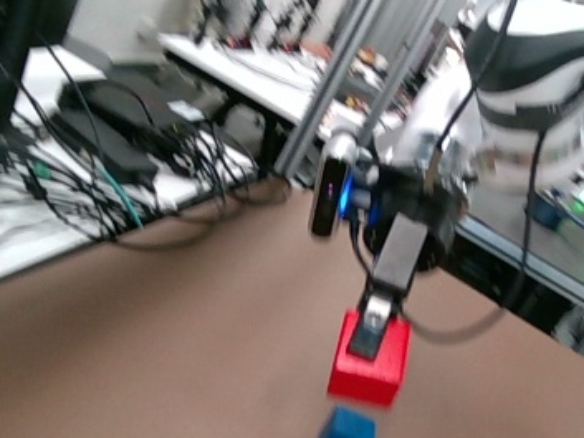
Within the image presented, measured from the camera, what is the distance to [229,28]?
2.602 m

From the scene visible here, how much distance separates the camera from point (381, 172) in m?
0.622

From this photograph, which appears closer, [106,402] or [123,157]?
[106,402]

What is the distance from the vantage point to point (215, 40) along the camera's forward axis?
8.505 ft

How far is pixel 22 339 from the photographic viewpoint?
68.3 centimetres

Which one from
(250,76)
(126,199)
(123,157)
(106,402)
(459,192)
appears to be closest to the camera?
(459,192)

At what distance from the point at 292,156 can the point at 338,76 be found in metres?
0.205

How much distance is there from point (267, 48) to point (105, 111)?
1852 mm

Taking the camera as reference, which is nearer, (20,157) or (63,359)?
(63,359)

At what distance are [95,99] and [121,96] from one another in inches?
3.33

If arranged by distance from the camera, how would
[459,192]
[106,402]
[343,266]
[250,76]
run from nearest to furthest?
[459,192] → [106,402] → [343,266] → [250,76]

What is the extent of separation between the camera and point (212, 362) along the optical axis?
77.7 centimetres

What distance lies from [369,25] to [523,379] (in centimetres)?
76.4

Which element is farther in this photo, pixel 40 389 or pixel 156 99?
pixel 156 99

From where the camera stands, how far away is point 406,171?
60.3cm

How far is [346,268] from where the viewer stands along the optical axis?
120.9cm

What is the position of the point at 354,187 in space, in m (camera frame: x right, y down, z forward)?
(0.064, -0.031, 0.642)

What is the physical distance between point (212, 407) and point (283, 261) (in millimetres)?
433

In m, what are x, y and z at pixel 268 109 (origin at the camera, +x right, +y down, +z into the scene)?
(-0.070, -0.363, 2.183)

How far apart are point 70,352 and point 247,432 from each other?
199 millimetres

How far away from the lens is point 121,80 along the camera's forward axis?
53.94 inches

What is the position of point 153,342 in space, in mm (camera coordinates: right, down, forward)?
(-156, 143, 764)

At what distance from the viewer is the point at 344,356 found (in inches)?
22.65
